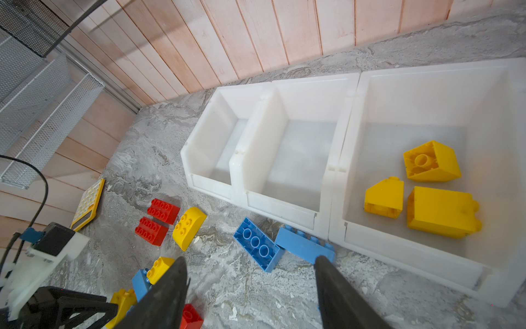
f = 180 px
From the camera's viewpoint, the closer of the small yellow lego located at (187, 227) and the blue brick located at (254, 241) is the blue brick.
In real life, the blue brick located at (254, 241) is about 6.8 cm long.
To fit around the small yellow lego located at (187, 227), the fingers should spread 3.6 cm.
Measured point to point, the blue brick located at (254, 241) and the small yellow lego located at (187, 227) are 12.6 cm apart.
